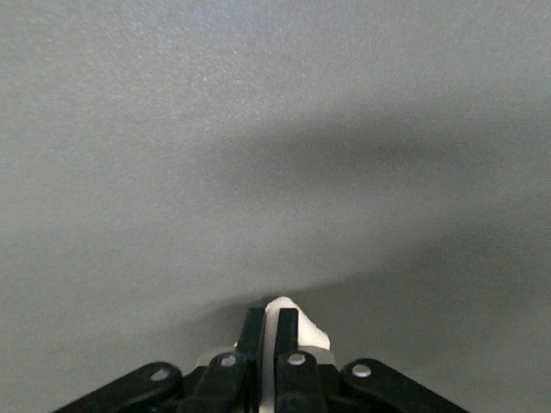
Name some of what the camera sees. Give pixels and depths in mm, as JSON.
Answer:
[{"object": "bun", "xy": [313, 335], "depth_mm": 165}]

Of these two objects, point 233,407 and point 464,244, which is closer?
point 233,407

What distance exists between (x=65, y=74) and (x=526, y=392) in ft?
0.807

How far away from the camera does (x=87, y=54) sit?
15.5cm

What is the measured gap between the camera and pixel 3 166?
167mm

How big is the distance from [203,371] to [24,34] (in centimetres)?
14.1

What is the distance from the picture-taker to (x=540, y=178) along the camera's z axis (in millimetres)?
156

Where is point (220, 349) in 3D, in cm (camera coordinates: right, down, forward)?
(-2.2, 5.9, 16.4)

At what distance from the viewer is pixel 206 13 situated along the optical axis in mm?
148

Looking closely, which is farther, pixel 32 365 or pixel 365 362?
pixel 32 365

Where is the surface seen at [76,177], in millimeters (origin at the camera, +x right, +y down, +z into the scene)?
(-82, -12, 167)

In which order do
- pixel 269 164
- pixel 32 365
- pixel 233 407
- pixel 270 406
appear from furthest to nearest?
1. pixel 32 365
2. pixel 269 164
3. pixel 270 406
4. pixel 233 407

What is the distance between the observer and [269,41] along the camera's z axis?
5.88 inches

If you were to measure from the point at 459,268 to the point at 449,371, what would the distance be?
0.052 metres

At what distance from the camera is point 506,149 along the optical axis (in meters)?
0.154

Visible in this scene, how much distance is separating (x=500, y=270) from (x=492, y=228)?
2.0 centimetres

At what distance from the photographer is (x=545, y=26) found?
14.2 centimetres

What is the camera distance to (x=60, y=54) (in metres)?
0.155
